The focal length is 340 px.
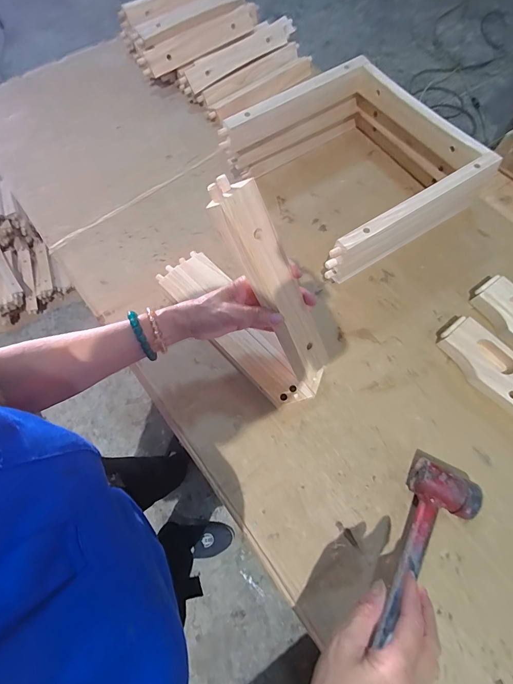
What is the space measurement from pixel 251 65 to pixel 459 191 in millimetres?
525

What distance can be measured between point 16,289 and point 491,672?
4.989 feet

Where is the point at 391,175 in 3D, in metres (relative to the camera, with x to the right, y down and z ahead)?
(0.251, -0.310, 0.635)

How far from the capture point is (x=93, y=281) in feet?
1.762

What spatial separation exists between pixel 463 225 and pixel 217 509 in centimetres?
103.4

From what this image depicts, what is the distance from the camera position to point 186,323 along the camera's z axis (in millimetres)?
374

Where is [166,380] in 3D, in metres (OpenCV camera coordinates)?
(-0.130, 0.056, 0.484)

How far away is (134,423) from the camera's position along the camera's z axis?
1225 millimetres

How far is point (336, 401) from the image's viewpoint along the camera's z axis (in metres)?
0.475

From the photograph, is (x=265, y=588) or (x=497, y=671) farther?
(x=265, y=588)

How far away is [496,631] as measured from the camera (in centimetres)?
37.5

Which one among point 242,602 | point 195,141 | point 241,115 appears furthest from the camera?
point 242,602

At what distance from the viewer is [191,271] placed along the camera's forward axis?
20.98 inches

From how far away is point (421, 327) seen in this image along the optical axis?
0.519 m

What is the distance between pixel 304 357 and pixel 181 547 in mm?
835

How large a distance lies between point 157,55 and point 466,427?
85.9 centimetres

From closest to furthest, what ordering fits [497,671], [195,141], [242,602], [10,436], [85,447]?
1. [10,436]
2. [85,447]
3. [497,671]
4. [195,141]
5. [242,602]

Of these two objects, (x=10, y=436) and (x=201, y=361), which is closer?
(x=10, y=436)

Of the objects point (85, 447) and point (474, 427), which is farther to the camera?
point (474, 427)

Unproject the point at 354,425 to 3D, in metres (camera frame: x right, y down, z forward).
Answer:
(0.133, 0.114, 0.462)

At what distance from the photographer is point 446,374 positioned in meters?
0.487

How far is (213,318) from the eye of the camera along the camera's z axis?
1.203 feet

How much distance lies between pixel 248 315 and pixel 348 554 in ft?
1.012
